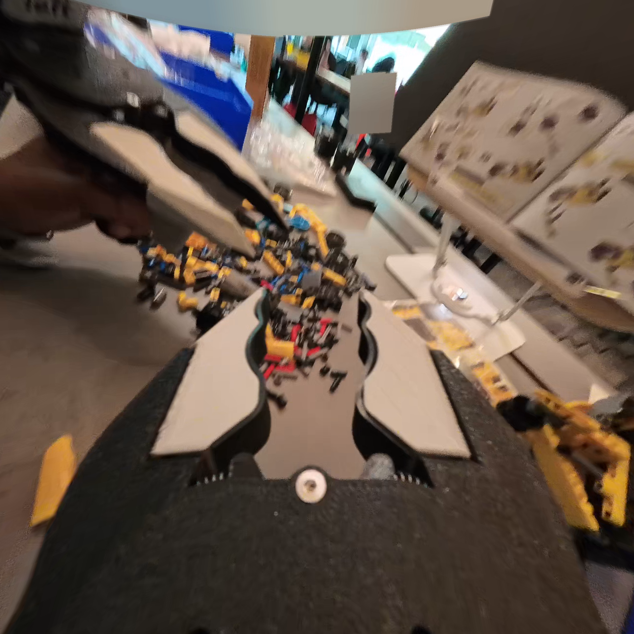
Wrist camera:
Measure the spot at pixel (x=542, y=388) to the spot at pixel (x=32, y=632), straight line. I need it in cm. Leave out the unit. 48.1
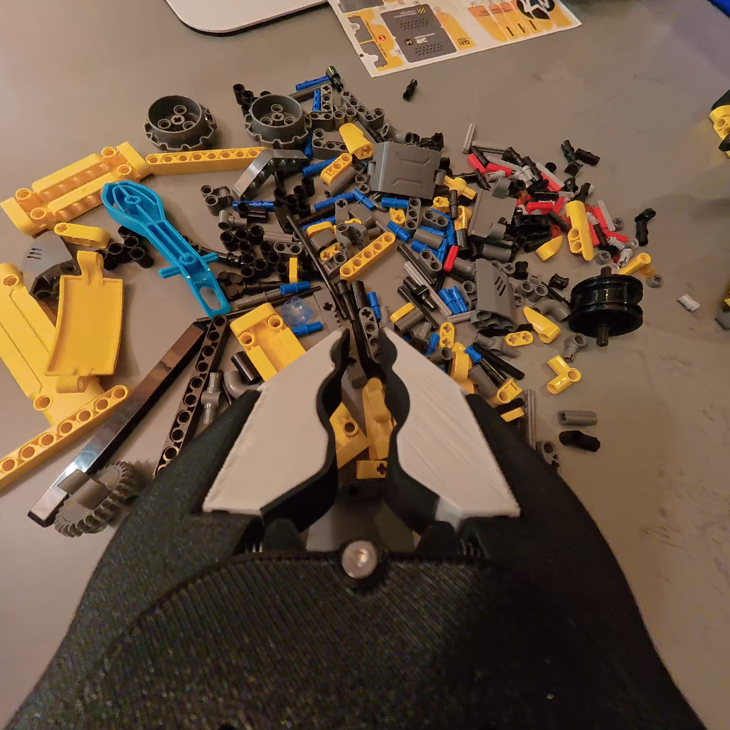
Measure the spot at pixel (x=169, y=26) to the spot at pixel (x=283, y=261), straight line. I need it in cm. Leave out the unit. 21.0
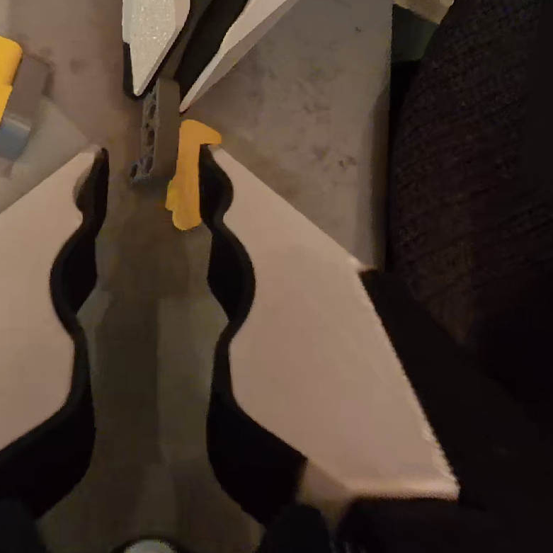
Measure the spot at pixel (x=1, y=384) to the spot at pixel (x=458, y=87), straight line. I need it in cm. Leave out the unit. 19.7
